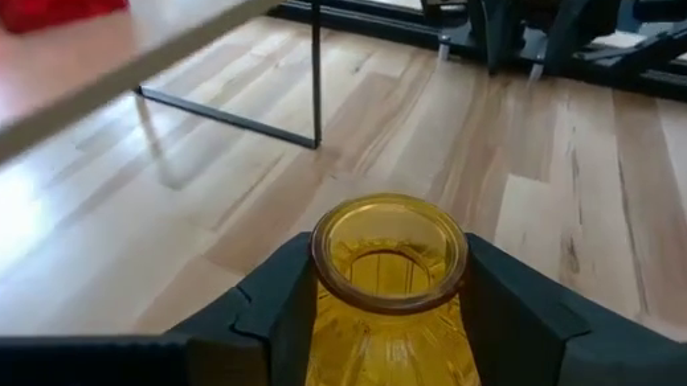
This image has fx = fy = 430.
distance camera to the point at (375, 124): 39.8cm
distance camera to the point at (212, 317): 6.5cm
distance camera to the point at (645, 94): 45.8cm
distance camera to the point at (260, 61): 48.4cm
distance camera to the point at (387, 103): 42.7cm
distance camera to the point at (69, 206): 31.0cm
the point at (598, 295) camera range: 26.6cm
